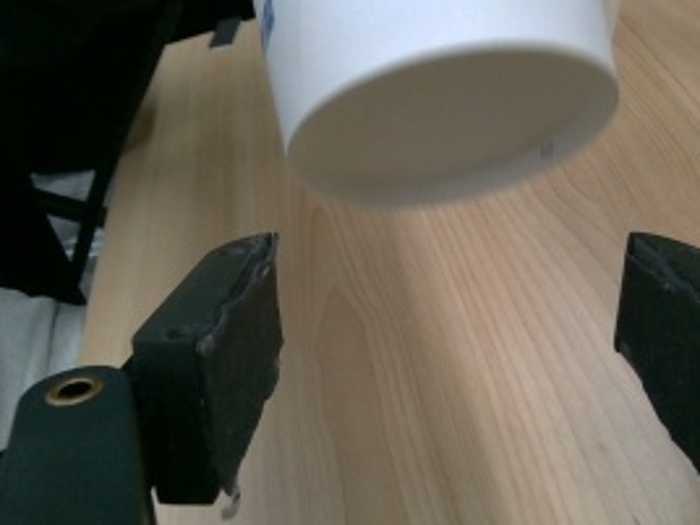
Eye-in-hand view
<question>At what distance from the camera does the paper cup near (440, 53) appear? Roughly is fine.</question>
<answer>0.07 m</answer>
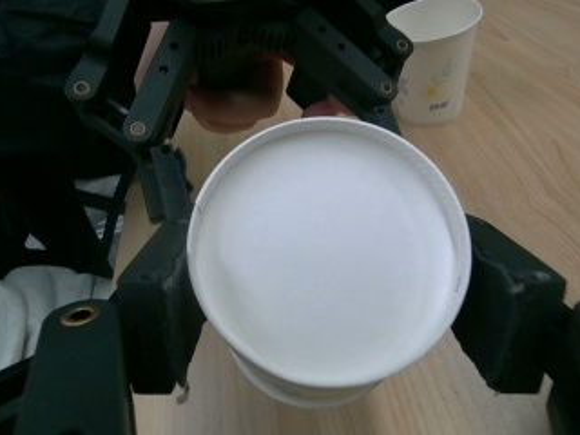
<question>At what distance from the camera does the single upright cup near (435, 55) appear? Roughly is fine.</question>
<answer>0.28 m</answer>
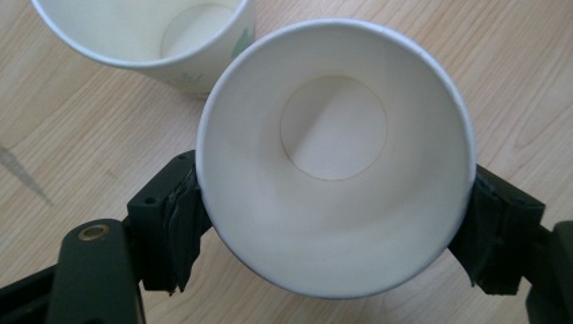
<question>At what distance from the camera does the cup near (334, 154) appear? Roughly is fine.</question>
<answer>0.14 m</answer>
